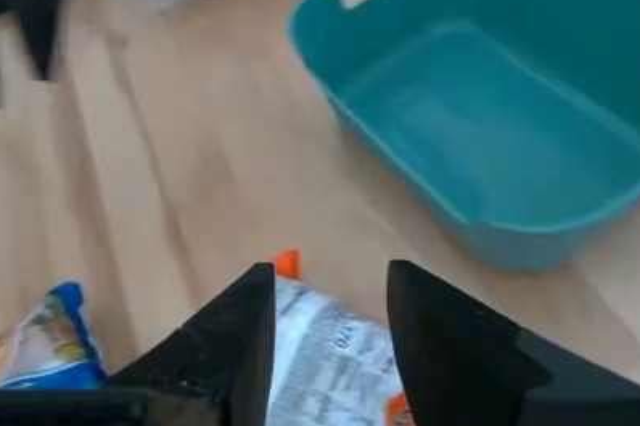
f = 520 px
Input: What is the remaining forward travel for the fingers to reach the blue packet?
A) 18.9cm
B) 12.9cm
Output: B
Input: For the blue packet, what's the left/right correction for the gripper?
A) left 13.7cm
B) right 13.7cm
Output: A
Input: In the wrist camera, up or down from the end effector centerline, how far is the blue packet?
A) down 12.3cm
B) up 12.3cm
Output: A
